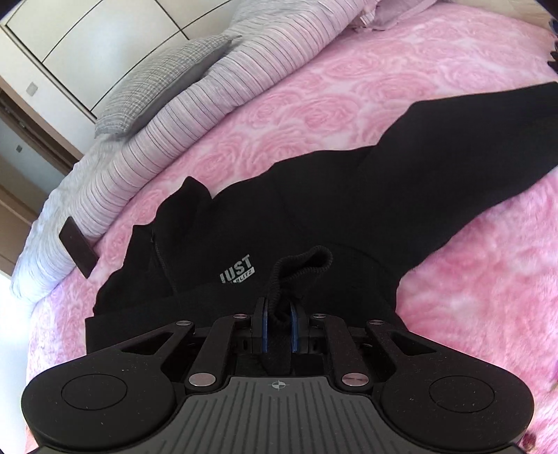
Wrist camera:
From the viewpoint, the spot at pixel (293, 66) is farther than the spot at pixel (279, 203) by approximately 178 millimeters.
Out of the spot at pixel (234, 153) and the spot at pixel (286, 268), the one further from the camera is the spot at pixel (234, 153).
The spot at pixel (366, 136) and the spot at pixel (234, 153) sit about 210 millimeters from each other.
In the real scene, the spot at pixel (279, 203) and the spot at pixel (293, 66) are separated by 363 millimeters, point to point.
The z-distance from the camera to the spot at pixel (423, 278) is 174 millimeters.
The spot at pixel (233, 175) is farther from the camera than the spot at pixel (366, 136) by 90 millimeters.
